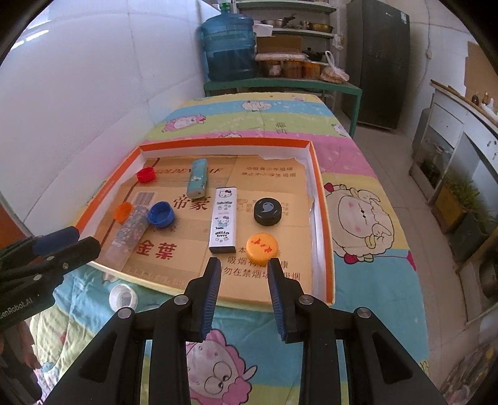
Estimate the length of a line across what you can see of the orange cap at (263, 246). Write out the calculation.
True size ≈ 3.0 cm
Opposite edges: (248, 258), (274, 238)
Size in pixels = √((274 − 248)² + (258 − 238)²) = 33 px
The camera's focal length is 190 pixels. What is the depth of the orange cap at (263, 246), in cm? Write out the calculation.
Distance = focal length × true size ÷ size in pixels = 190 × 3.0 ÷ 33 = 17.3 cm
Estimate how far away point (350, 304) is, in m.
0.137
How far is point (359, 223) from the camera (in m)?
0.194
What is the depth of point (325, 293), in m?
0.130
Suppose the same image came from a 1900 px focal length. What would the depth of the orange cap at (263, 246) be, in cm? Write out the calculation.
Distance = focal length × true size ÷ size in pixels = 1900 × 3.0 ÷ 33 = 172.7 cm
